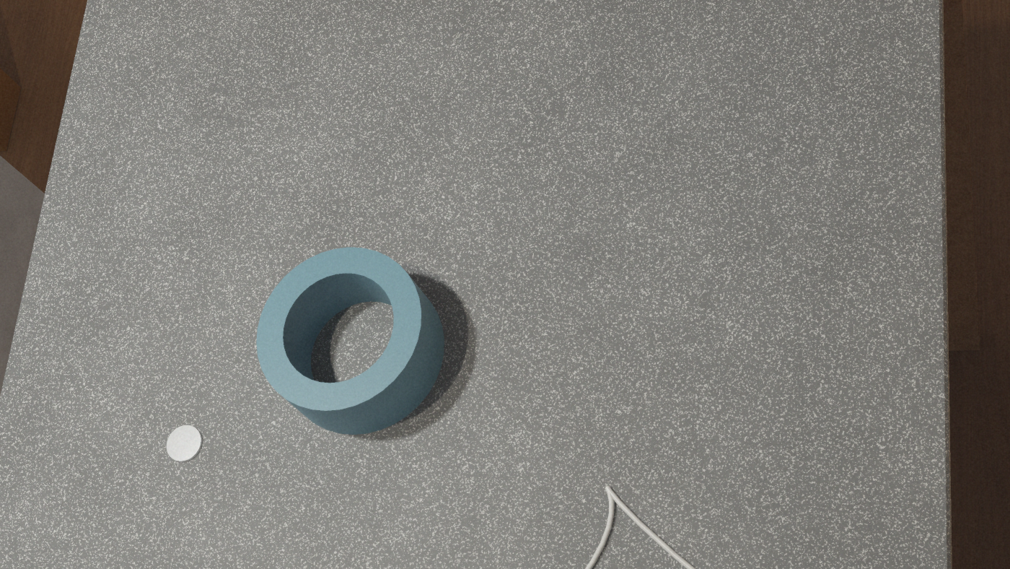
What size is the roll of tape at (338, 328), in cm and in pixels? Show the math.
Real size ≈ 12.3 cm
Edges: (289, 272), (411, 412)
Size in pixels = √((411 − 289)² + (412 − 272)²) = 186 px
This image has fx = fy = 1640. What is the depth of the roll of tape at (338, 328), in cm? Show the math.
Depth = focal length × real size ÷ size in pixels = 1640 × 12.3 ÷ 186 = 108.5 cm
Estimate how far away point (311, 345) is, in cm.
110.7
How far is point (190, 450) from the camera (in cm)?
110.2
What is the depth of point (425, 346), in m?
1.048
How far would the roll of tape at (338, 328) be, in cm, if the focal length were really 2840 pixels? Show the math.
Depth = focal length × real size ÷ size in pixels = 2840 × 12.3 ÷ 186 = 187.8 cm
